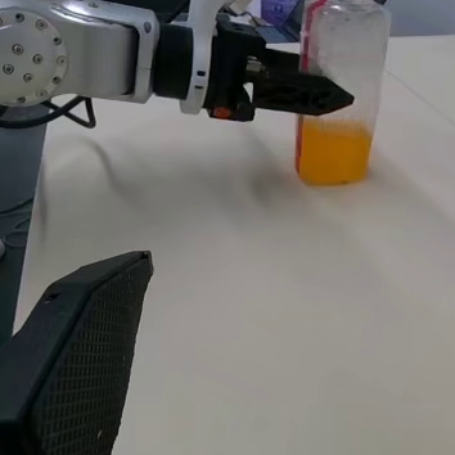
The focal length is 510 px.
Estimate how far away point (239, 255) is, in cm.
33.3
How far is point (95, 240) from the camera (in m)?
0.338
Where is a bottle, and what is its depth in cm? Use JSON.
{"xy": [345, 37], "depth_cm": 33.5}
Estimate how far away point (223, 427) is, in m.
0.234
